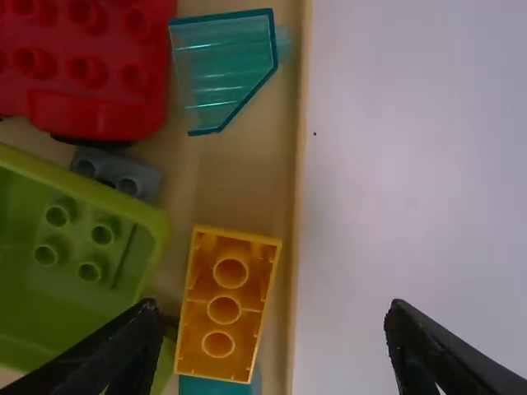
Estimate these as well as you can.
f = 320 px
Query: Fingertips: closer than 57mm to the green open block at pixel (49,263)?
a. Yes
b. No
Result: b
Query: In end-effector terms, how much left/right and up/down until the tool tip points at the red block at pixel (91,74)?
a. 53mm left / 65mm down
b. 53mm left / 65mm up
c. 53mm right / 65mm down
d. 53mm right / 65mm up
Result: b
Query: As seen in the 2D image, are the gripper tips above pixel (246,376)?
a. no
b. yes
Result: b
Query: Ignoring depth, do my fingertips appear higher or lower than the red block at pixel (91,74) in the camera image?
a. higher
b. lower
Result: b
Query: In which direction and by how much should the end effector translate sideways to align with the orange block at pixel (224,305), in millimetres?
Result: 18mm left.
